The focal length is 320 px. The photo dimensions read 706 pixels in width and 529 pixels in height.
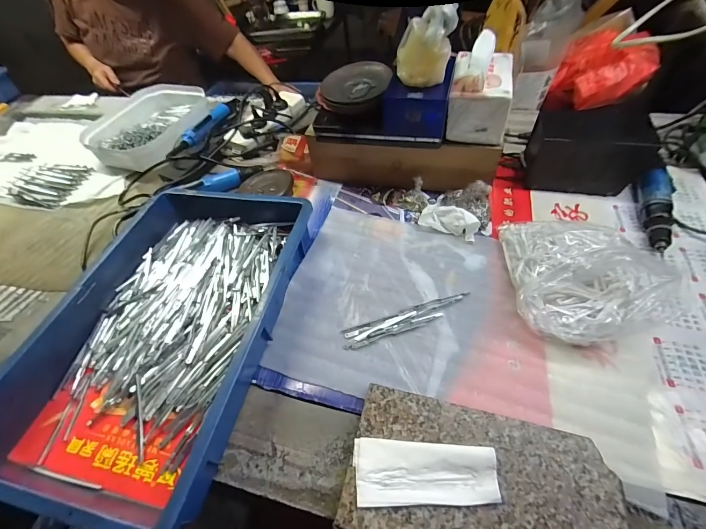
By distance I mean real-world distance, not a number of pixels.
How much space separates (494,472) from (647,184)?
543 mm

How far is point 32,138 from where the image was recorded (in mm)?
913

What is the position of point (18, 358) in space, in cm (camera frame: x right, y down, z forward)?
(-40.1, 11.2, 38.5)

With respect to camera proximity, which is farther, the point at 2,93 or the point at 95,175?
the point at 2,93

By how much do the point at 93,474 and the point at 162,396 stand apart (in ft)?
0.322

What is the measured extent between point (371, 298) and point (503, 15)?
70.2cm

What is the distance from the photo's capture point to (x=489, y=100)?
457 mm

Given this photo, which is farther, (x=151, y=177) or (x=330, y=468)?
(x=151, y=177)

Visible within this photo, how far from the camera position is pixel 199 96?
807 millimetres

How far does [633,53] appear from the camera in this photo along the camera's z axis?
67.5 centimetres

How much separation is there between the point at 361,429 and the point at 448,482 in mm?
94

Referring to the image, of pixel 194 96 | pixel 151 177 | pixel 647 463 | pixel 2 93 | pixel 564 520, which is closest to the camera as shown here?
pixel 564 520

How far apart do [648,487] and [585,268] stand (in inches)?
8.81

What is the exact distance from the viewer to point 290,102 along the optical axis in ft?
2.648

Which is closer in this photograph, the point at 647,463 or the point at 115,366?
the point at 647,463

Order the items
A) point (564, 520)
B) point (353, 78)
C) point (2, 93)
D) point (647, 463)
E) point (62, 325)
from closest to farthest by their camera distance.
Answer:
point (564, 520), point (647, 463), point (62, 325), point (353, 78), point (2, 93)

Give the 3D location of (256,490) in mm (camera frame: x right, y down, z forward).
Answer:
(-103, 241, 342)

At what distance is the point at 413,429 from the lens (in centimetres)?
33.6

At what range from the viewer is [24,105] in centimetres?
103.4

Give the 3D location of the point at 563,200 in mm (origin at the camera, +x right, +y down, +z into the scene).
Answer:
(374, -113, 570)

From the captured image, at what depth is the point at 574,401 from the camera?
0.360 m

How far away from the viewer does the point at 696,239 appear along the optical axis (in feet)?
1.637

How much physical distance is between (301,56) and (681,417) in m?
1.770
